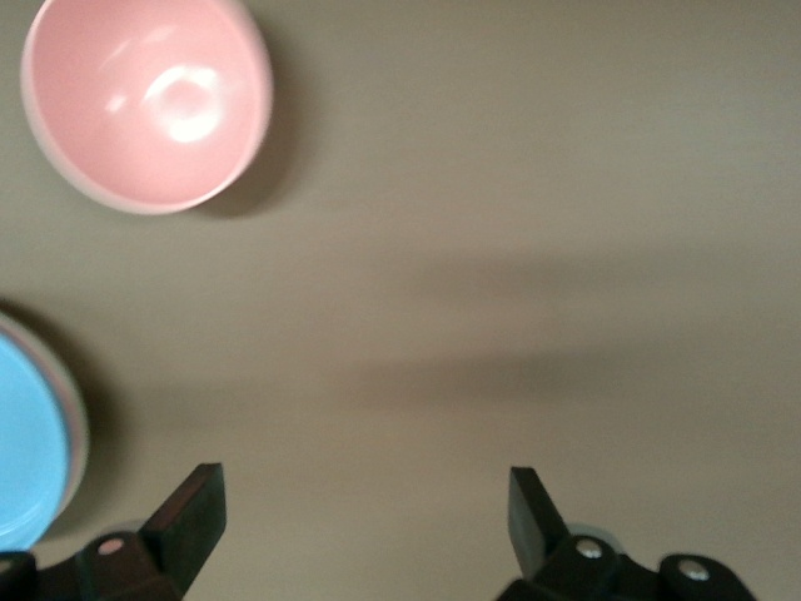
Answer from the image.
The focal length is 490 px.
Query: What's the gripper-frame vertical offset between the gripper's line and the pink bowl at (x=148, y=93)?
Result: up by 18.1 centimeters
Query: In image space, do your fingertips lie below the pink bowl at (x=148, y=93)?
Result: yes
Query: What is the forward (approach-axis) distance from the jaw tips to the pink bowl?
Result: 18.3 centimeters
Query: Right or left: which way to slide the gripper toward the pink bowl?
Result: left
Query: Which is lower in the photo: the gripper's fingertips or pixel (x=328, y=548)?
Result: pixel (x=328, y=548)
